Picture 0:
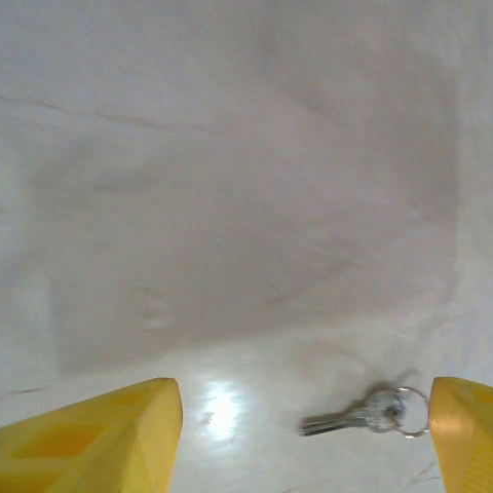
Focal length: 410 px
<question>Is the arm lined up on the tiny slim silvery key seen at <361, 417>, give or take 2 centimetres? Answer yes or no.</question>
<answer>No.</answer>
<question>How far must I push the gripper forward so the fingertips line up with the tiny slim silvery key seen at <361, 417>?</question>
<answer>About 2.5 centimetres.</answer>
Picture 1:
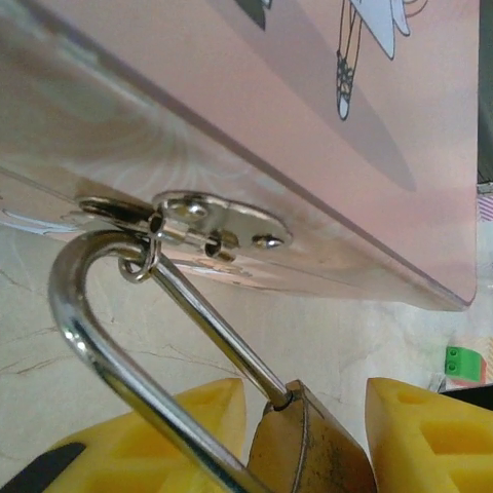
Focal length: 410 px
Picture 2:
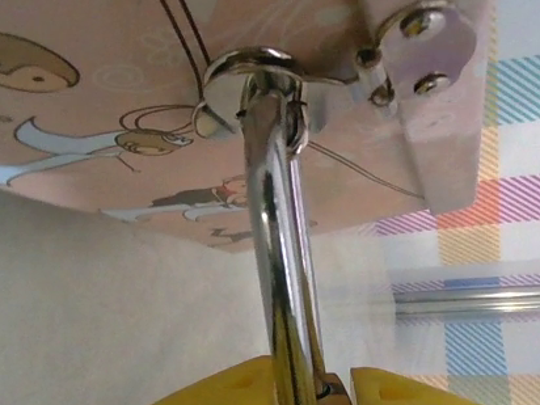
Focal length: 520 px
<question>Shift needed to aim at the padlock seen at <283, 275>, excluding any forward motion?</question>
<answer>The offset is 0.4 centimetres left and 3.8 centimetres up.</answer>
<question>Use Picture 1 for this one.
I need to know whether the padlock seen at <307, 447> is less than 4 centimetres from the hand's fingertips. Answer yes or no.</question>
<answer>Yes.</answer>
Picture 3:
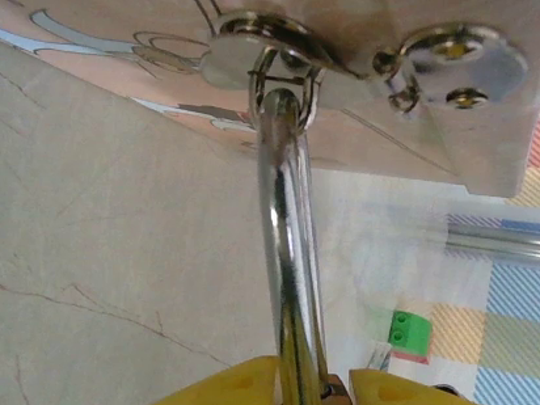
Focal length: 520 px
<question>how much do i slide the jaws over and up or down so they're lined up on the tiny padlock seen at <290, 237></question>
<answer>Translate 0.4 centimetres left and 4.1 centimetres up.</answer>
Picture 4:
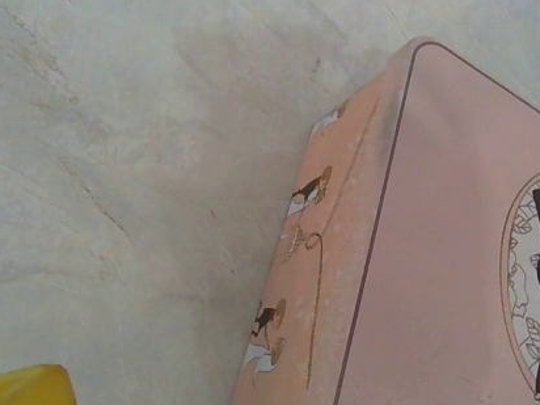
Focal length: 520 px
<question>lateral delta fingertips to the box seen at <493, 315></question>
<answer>Around 6.5 centimetres right.</answer>
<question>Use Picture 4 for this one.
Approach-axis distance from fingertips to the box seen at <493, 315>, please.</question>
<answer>Estimated 8.3 centimetres.</answer>
